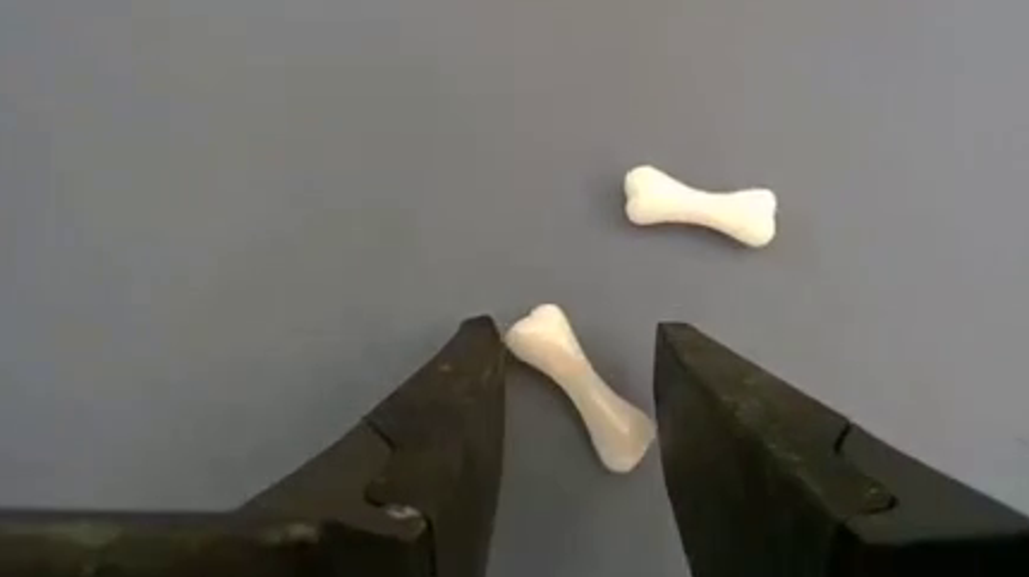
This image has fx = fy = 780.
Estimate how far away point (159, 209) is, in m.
0.107
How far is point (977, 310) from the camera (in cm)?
13.2
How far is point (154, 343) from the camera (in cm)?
10.1
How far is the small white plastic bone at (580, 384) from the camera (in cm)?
11.0
